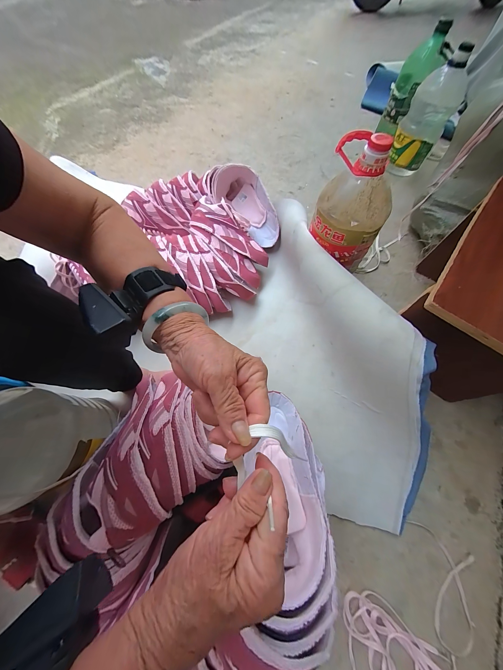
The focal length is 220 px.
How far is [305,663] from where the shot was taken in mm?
225

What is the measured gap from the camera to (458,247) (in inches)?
16.24

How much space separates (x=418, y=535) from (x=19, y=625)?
1.969 feet

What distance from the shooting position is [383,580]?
408 millimetres

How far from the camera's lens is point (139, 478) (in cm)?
28.3

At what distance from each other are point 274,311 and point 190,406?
1.210ft

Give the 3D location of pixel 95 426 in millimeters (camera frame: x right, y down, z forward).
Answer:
(-272, 160, 381)

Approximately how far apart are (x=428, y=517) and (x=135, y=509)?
55.2 centimetres

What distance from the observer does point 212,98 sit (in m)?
1.186

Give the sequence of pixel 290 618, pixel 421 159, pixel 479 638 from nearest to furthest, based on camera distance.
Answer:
pixel 290 618 < pixel 479 638 < pixel 421 159

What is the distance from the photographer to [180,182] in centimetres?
67.0

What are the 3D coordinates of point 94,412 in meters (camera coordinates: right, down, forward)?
(-0.289, 0.144, 0.403)

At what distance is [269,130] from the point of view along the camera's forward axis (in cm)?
106.7

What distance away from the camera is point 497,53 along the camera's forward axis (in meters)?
0.941

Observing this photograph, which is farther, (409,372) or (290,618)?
(409,372)

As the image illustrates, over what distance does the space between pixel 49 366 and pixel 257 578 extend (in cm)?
33.4

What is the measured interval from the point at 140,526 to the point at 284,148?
4.604 ft

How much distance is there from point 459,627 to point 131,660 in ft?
1.978

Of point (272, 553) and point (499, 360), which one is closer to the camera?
point (272, 553)

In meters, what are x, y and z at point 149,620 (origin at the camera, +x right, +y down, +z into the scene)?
(-0.057, 0.160, 0.122)

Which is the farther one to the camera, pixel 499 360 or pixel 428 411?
pixel 428 411

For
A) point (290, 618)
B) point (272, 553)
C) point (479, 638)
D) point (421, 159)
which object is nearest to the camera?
point (272, 553)

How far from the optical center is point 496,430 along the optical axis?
0.515m
